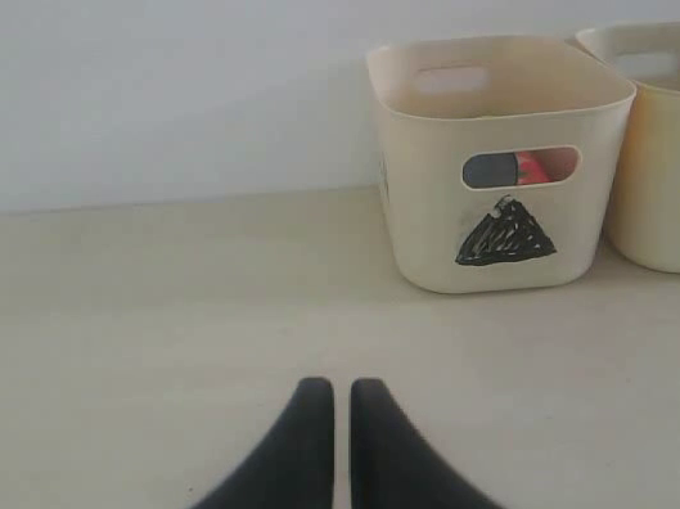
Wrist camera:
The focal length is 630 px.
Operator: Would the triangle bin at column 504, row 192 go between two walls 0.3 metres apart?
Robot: Yes.
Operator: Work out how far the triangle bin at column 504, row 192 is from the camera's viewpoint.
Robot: 0.416 metres.
